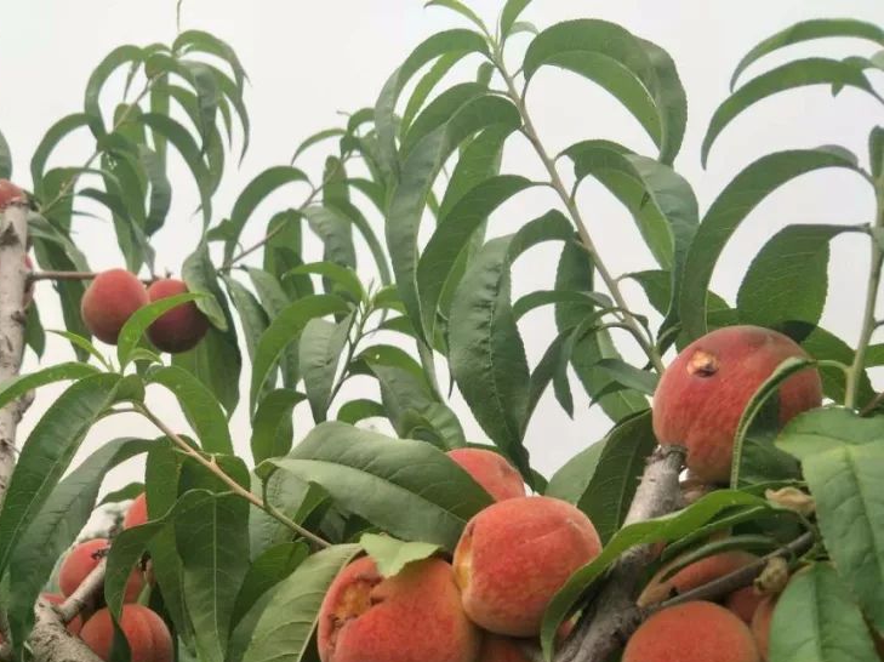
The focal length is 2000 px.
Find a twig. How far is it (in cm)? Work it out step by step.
Pixel: (228, 479)
Opposite edges: (133, 406), (325, 547)
Size in pixels = sqrt((325 - 133)^2 + (547 - 406)^2) = 238 px
Actual size ≈ 11.8 cm
Depth = focal length * actual size / size in pixels = 2000 * 11.8 / 238 = 99.2 cm
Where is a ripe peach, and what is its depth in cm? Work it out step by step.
Pixel: (724, 393)
Opposite edges: (661, 441), (792, 341)
Size in pixels = sqrt((792 - 661)^2 + (441 - 341)^2) = 165 px
Actual size ≈ 7.1 cm
Depth = focal length * actual size / size in pixels = 2000 * 7.1 / 165 = 86.1 cm
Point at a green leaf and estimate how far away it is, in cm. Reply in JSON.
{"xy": [283, 658], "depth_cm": 93.3}
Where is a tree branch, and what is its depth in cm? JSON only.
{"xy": [9, 416], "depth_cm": 137.1}
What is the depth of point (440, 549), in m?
0.896
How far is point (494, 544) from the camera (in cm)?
84.0
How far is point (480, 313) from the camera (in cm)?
97.0
